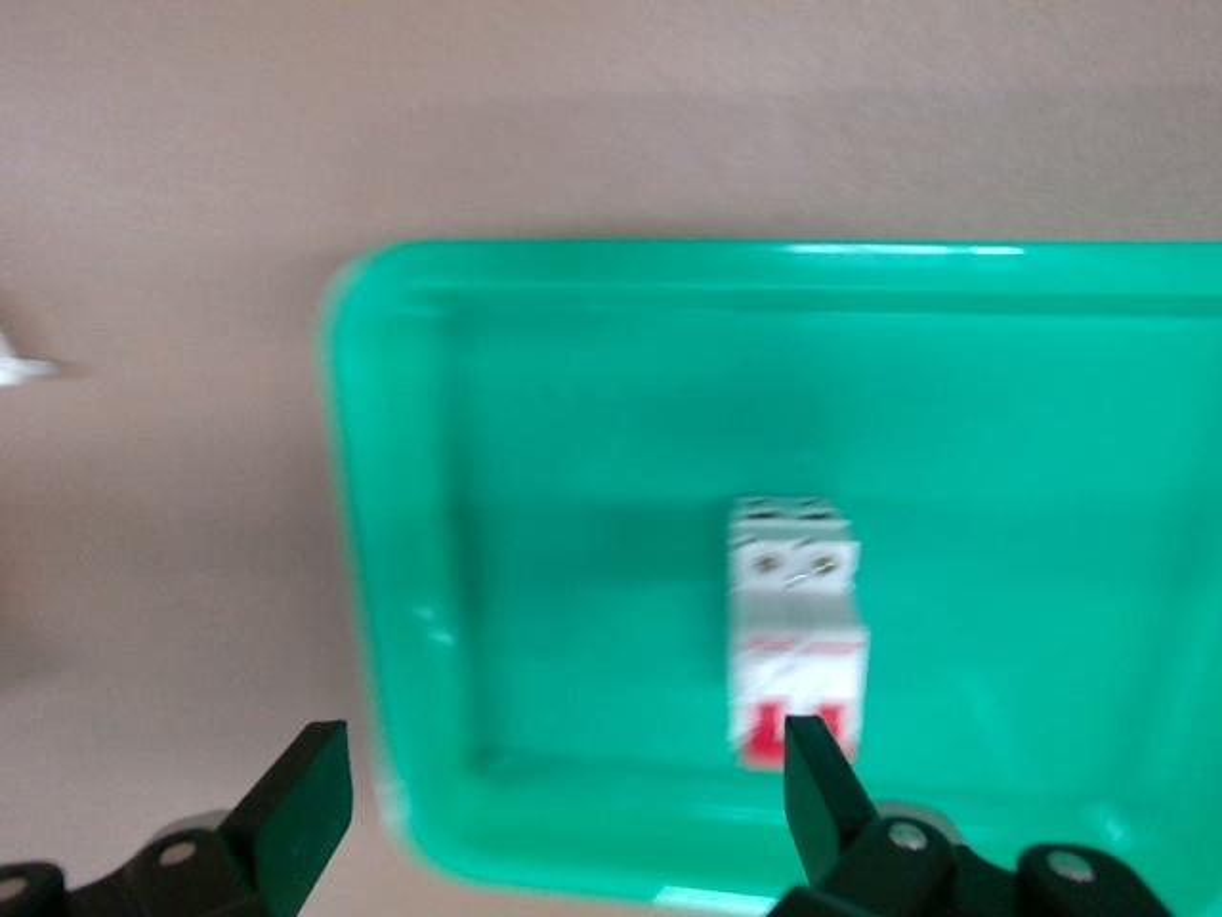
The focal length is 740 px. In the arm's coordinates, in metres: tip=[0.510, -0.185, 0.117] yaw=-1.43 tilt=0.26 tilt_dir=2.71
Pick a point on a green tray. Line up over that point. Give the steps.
Green tray: at (384, 575)
Where the gripper would land: (628, 515)
Error right in the image ≈ -0.085 m
Error up in the image ≈ -0.015 m
Image right, in the arm's axes = (cos(yaw), sin(yaw)) = (cos(-1.43), sin(-1.43)) = (0.140, -0.990)
Image up, in the arm's axes = (-sin(yaw), cos(yaw)) = (0.990, 0.140)
Move = error right × image right + error up × image up = -0.085 × (0.140, -0.990) + (-0.015) × (0.990, 0.140) = (-0.027, 0.082) m
Target = tip + move = (0.510, -0.185) + (-0.027, 0.082) = (0.483, -0.103) m
Length of the move = √((-0.027)² + 0.082²) = 0.086 m
Lined up before moving (within 0.02 m)? 0.086 ≥ 0.02, so no
